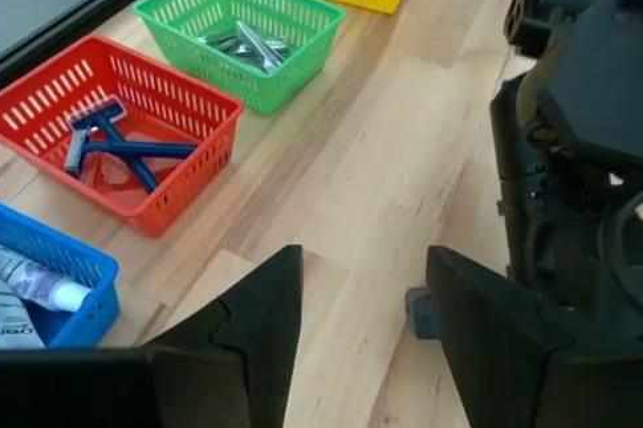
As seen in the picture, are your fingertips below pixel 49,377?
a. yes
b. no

b.

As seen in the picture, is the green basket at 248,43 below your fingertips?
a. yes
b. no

b.

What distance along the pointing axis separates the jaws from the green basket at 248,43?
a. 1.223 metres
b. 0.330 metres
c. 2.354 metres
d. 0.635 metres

b.

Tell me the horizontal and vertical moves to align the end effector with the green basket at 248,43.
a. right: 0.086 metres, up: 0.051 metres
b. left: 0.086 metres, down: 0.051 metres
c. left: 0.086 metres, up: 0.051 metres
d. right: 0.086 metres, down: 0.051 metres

c.

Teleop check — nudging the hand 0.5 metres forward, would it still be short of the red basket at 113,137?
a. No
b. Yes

a.

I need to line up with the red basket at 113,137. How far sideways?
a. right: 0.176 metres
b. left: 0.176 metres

b.

